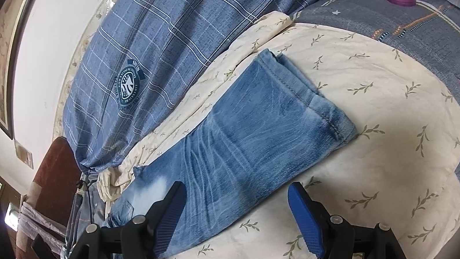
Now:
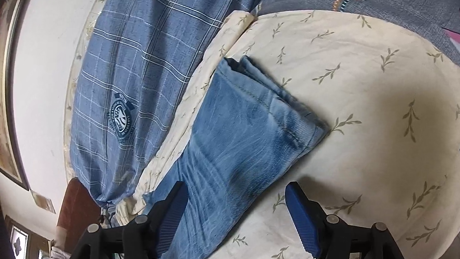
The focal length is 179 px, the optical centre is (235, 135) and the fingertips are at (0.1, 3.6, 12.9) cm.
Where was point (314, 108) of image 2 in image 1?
[346, 113]
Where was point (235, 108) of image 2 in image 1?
[268, 98]
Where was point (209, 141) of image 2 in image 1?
[232, 123]
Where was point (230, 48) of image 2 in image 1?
[264, 43]
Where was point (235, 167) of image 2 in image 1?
[266, 150]
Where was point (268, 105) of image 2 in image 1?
[308, 101]
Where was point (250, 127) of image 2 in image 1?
[282, 117]
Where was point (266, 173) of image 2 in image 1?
[304, 157]
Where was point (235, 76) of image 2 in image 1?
[278, 68]
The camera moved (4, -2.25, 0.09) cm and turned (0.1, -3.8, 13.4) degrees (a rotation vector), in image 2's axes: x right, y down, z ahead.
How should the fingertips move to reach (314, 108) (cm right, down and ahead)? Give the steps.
In image 1: (346, 113)
Lens distortion: too large to triangulate
Depth ≈ 13.1 cm
Right of the camera ≈ 6.3 cm
Down from the camera ≈ -2.2 cm
From the fingertips = (right, down, depth) − fingertips = (6.3, -2.2, 13.1) − (0.1, 3.6, 12.9) = (6.2, -5.8, 0.2) cm
Between the fingers? no
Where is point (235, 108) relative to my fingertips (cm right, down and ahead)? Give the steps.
In image 1: (268, 98)
Lens distortion: small
Without the rotation = (268, 98) rotated by (-0.1, 3.8, -13.4) degrees = (271, 90)
Shift in x = 271 − 235 = 36 px
Pixels from centre = 271 − 235 = 36 px
Depth = (focal length × move right − pixels from centre × move ahead) ÷ shift = (179 × 4 − 36 × 0.09) ÷ 36 = (716 − 3.24) ÷ 36 = 712.76 ÷ 36 = 19.8 cm
Right of the camera = (x − centre x) × depth ÷ focal length = (235 − 235) × 19.8 ÷ 179 = 0.0 cm
Down from the camera = (y − centre y) × depth ÷ focal length = (108 − 135) × 19.8 ÷ 179 = -3.0 cm
From the fingertips = (right, down, depth) − fingertips = (0.0, -3.0, 19.8) − (0.1, 3.6, 12.9) = (-0.1, -6.6, 6.9) cm
Between the fingers? no
